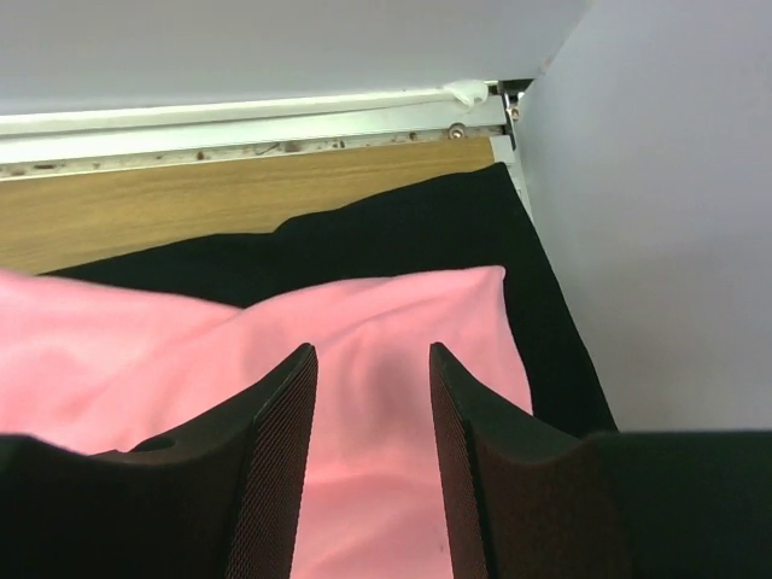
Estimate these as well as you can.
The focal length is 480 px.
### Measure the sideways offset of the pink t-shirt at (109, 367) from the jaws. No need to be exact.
11 cm left.

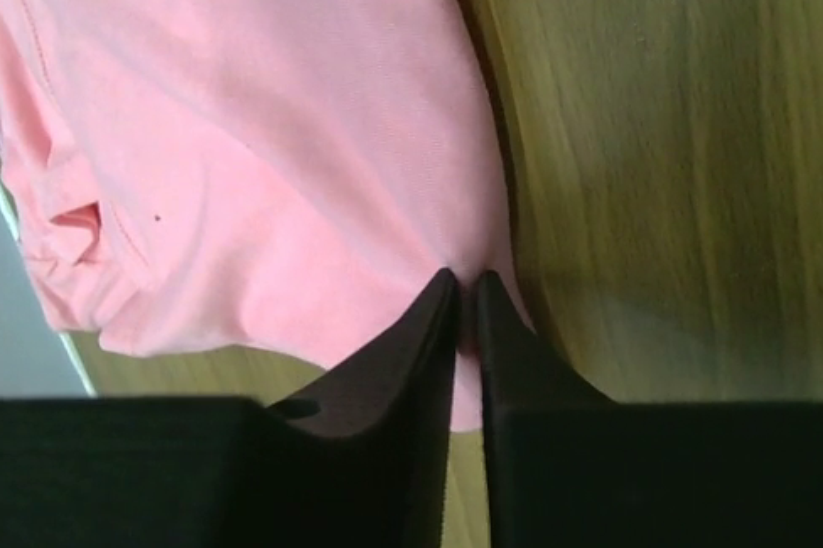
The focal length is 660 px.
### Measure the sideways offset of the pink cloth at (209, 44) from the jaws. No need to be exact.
7 cm left.

